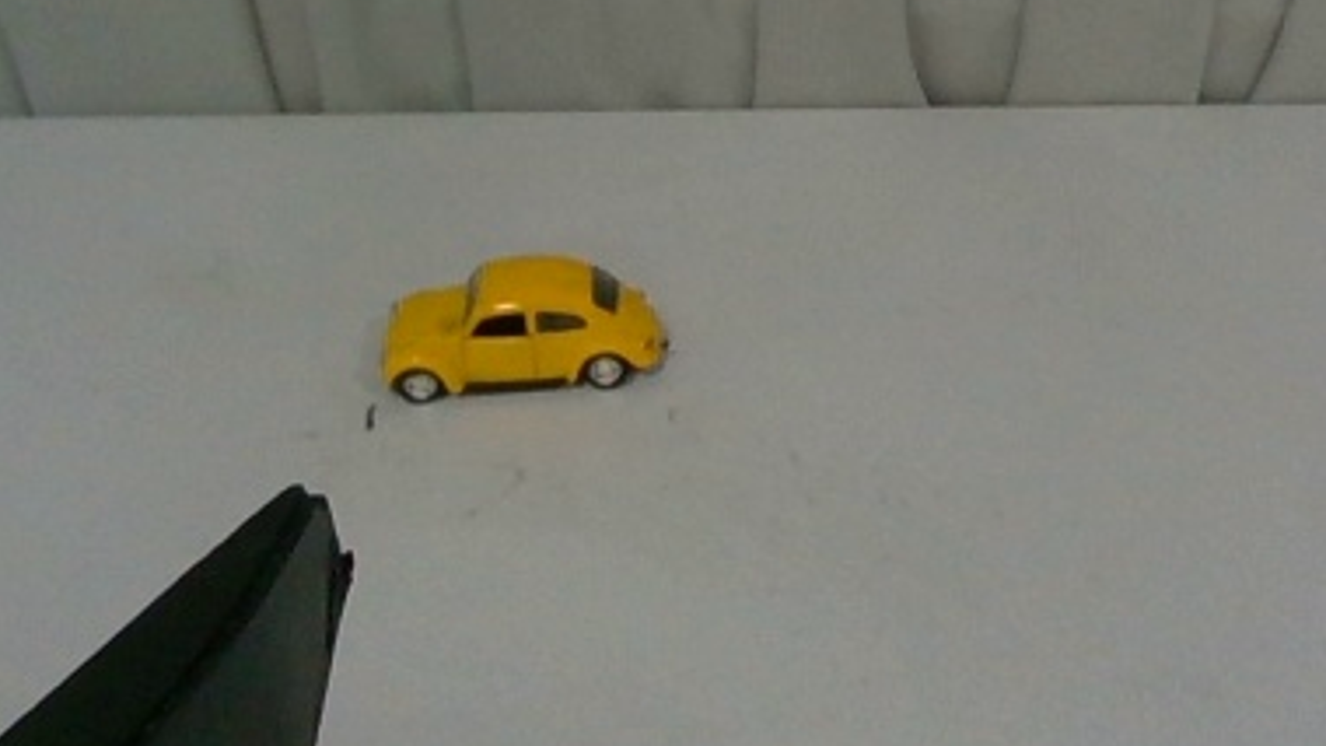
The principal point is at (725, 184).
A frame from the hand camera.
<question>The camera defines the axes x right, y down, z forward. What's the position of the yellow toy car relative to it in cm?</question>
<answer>-6.7, 4.8, 48.5</answer>
